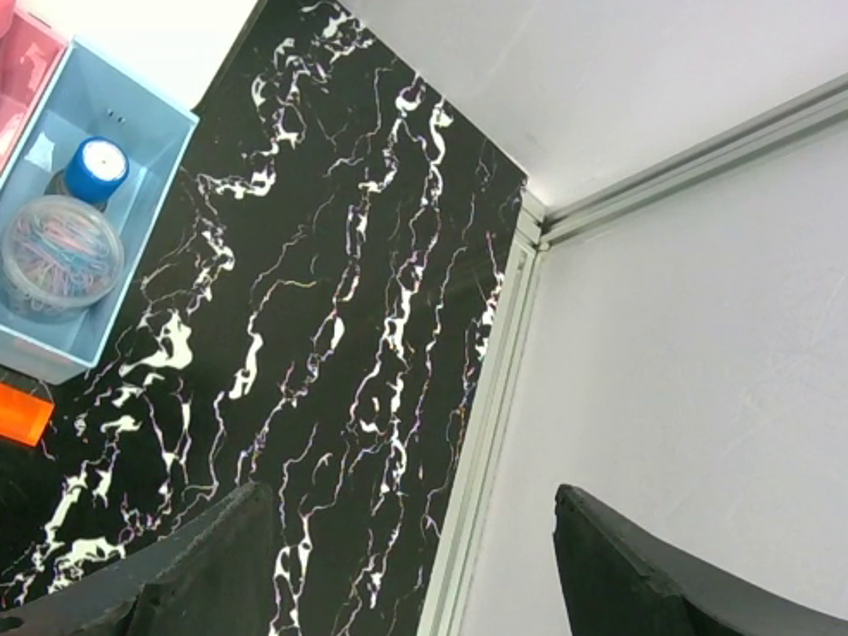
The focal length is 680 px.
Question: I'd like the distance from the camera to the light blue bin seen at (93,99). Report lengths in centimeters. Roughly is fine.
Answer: It's 40 centimeters away.

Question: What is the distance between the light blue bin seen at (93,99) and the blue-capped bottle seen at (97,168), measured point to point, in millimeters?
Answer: My estimate is 64 millimeters.

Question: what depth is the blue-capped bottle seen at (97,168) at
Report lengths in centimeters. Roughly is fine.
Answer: Looks like 37 centimeters.

